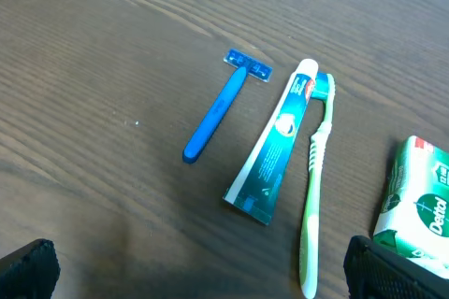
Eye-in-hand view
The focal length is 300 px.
Which of the green soap pack or the green Colgate toothpaste tube near [253, 192] is nearest the gripper's fingertips? Answer: The green Colgate toothpaste tube.
